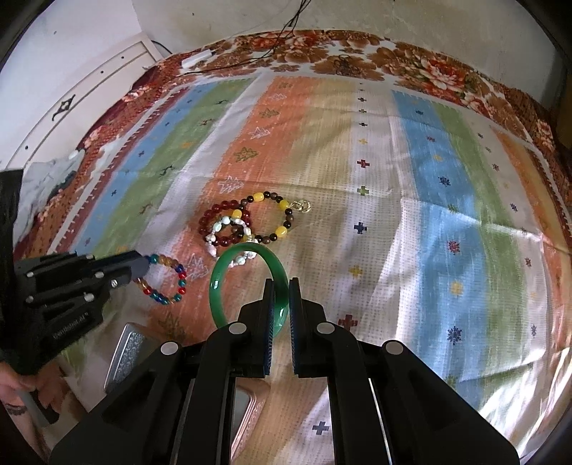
Quick one: the spot at pixel (300, 133) nearer the lens than the spot at pixel (462, 228)?
1) No
2) Yes
Answer: 1
Quick one: the spot at pixel (178, 156) nearer the lens than the spot at pixel (135, 254)?
1) No
2) Yes
Answer: 1
Quick one: the spot at pixel (248, 157) nearer the lens than the spot at pixel (144, 71)?
1) Yes
2) No
Answer: 1
At what distance from the camera does the spot at pixel (403, 141) appear?
1) 13 centimeters
2) 21 centimeters
3) 33 centimeters
4) 52 centimeters
Answer: 3
